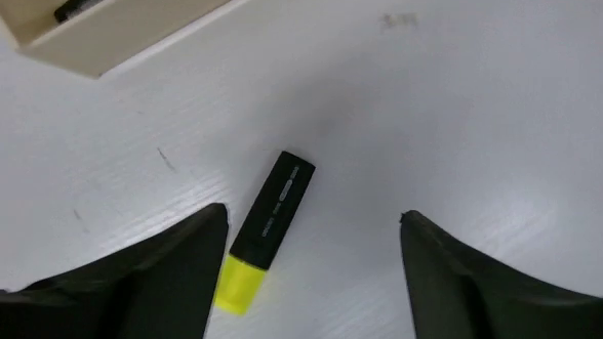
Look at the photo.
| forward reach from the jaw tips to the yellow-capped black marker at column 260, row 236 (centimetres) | 4.4 |
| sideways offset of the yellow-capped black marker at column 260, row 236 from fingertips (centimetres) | left 3.6 |
